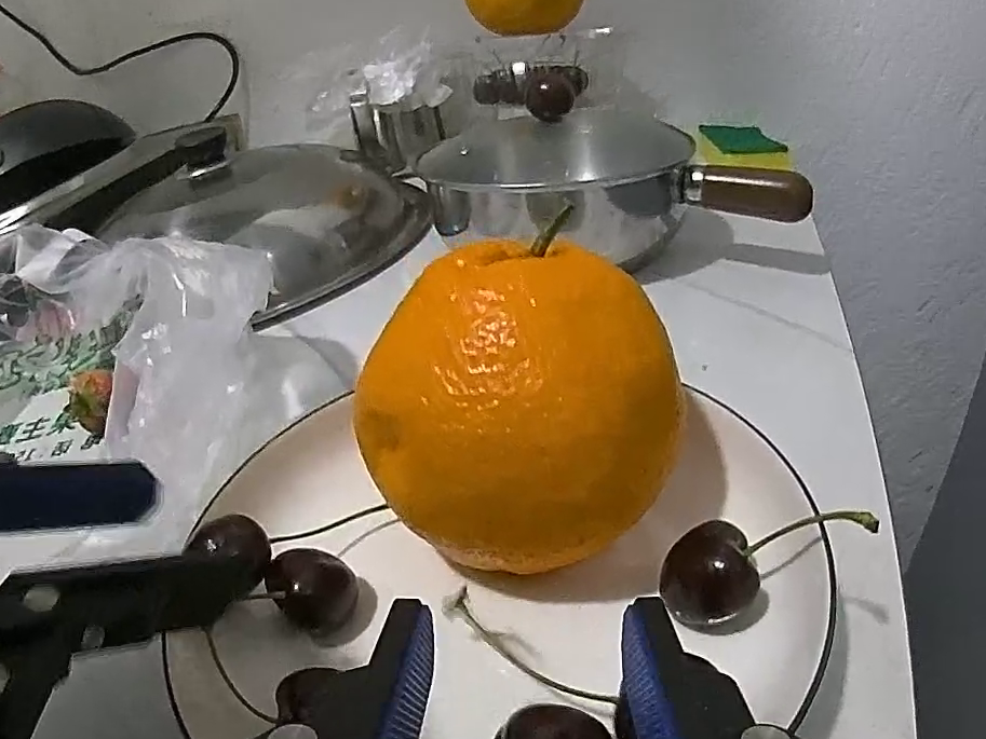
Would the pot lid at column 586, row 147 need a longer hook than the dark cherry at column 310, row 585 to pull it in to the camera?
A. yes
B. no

A

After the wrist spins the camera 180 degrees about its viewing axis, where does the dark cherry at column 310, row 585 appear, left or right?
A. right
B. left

A

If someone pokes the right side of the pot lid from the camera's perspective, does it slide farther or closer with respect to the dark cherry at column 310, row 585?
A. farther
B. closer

B

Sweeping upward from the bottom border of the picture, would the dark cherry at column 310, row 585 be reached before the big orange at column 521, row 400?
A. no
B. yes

B

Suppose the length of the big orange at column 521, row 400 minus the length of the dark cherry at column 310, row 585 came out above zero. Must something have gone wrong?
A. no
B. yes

A

